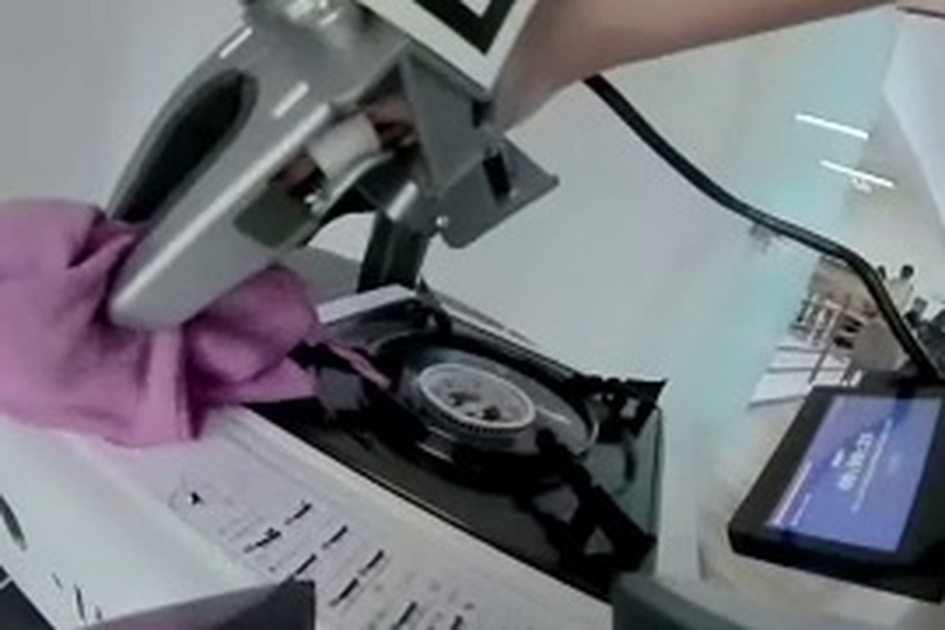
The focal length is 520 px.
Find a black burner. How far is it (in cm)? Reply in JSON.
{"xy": [540, 460], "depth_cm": 23.2}
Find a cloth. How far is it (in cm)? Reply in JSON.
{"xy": [12, 285], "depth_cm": 12.7}
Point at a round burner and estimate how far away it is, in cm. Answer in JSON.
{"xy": [488, 397], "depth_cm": 30.8}
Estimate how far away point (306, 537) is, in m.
0.15
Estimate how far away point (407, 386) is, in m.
0.28
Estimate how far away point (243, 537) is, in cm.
14.4
